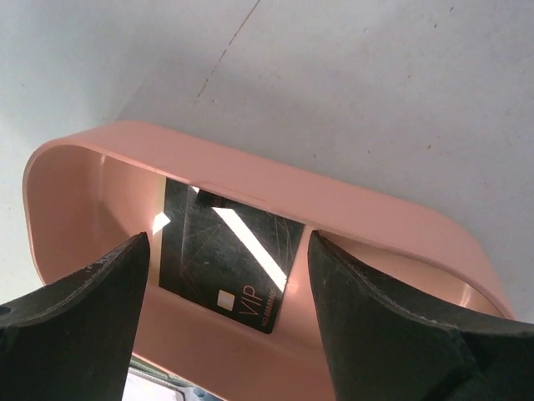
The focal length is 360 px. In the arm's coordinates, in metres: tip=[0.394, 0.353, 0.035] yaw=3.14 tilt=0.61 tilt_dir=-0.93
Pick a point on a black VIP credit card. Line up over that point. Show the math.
Black VIP credit card: at (229, 242)
Spot straight below the gripper: (240, 226)
Gap right in the image ≈ -0.005 m
Gap up in the image ≈ -0.010 m
Image right, in the arm's axes = (cos(yaw), sin(yaw)) = (cos(3.14), sin(3.14)) = (-1.000, 0.002)
Image up, in the arm's axes = (-sin(yaw), cos(yaw)) = (-0.002, -1.000)
Move = gap right * image right + gap up * image up = -0.005 * (-1.000, 0.002) + (-0.010) * (-0.002, -1.000) = (0.005, 0.010) m
New position = tip + move = (0.394, 0.353) + (0.005, 0.010) = (0.399, 0.363) m
Distance to move = sqrt(0.005^2 + 0.010^2) = 0.011 m
Lined up to begin with (within 0.02 m)? 0.011 < 0.02, so yes
